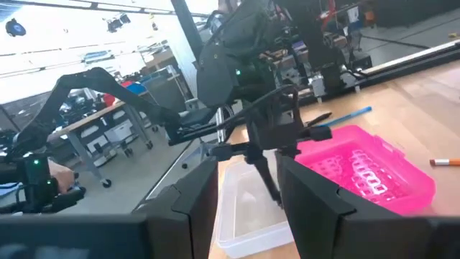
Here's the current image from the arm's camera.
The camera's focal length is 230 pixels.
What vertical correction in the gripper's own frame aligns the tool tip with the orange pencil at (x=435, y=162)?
Down 0.099 metres
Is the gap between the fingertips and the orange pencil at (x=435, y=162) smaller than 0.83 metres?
Yes
